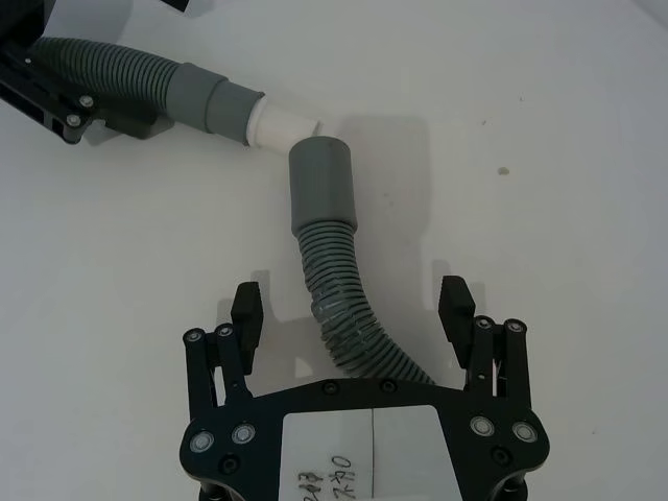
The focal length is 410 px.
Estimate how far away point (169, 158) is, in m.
0.173
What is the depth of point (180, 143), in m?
0.175
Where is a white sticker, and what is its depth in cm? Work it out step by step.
Position in the image: (371, 454)
Edge pixels: (282, 453), (448, 453)
Apparent size = 448 − 282 = 166 px
Physical size ≈ 4.0 cm
Distance = focal length × physical size / apparent size = 410 × 4.0 / 166 = 9.9 cm
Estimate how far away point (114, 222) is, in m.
0.164
